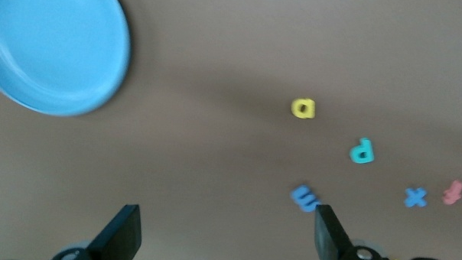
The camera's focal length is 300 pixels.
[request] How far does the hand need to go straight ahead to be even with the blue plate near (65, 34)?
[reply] 21.4 centimeters
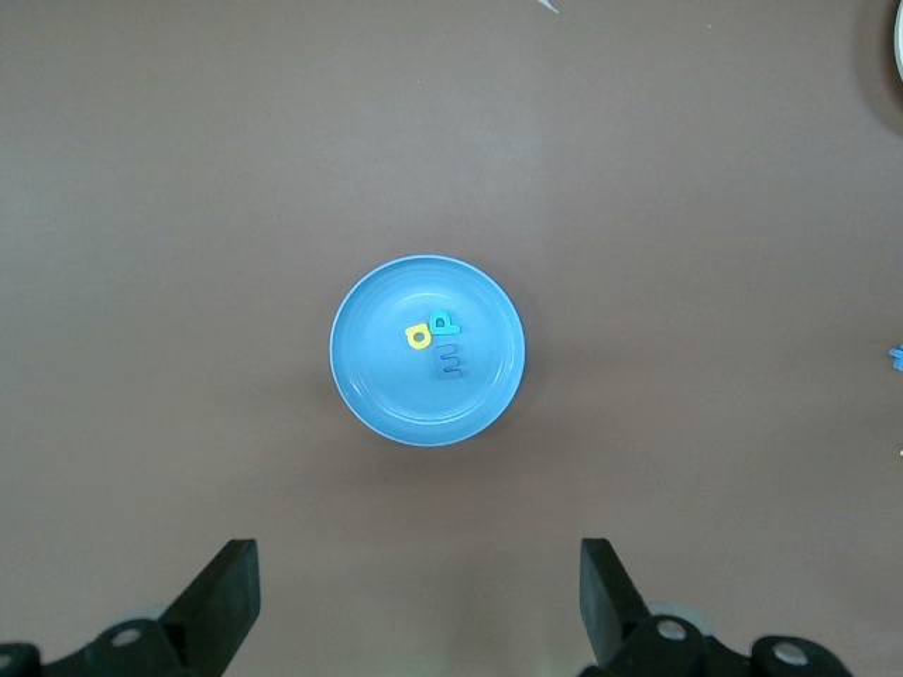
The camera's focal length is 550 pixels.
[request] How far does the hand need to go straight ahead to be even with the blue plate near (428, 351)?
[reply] 40.8 centimeters
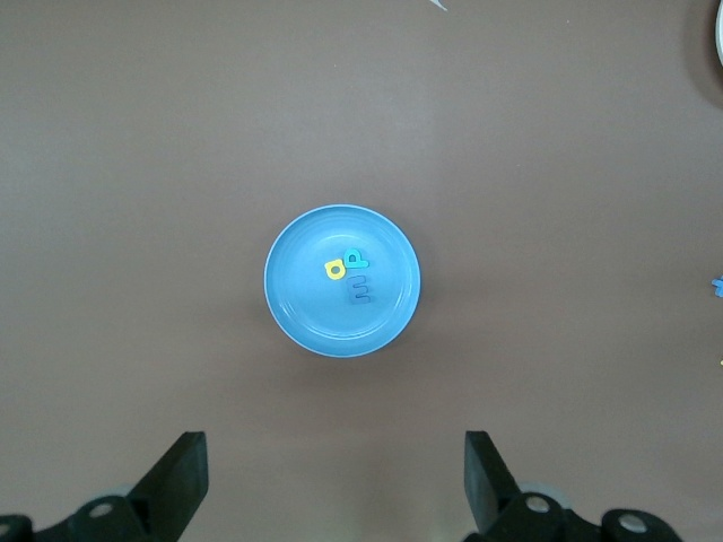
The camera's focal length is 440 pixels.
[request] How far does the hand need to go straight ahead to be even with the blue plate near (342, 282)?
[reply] 40.9 centimeters
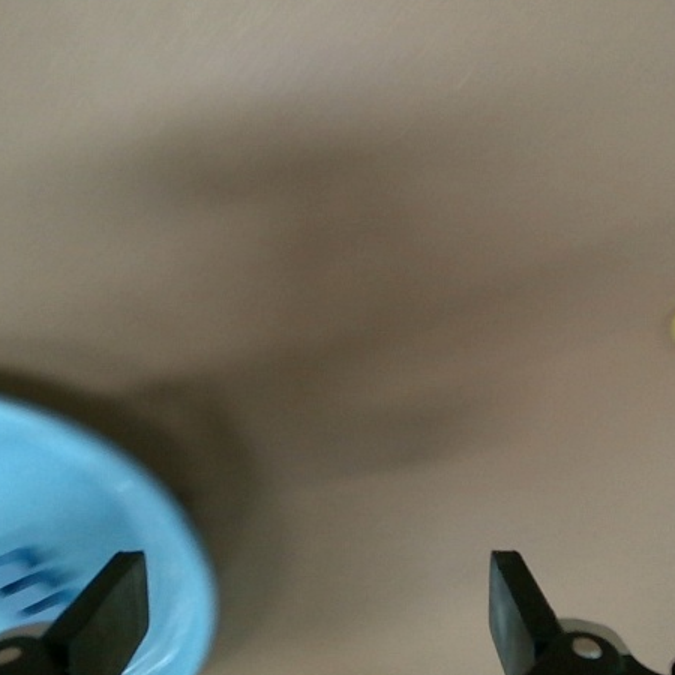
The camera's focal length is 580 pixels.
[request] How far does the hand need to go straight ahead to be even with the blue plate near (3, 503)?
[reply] 5.4 centimeters
